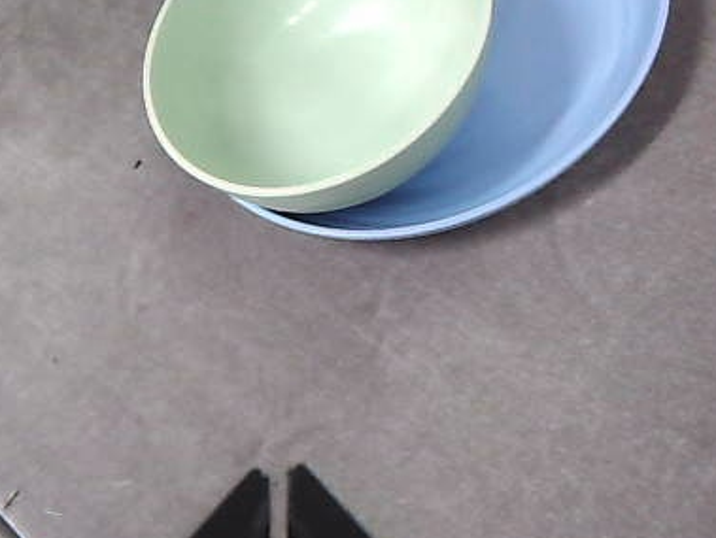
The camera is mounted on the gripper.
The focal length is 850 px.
How far are the spot at pixel (431, 457) and the plate at pixel (580, 31) from each other? -> About 17.4 cm.
Tell me the distance between the camera and the spot at pixel (605, 340). -> That's 30.1 cm.
Using depth, how far is the spot at pixel (407, 97) from the spot at pixel (605, 340)? -> Approximately 12.8 cm.
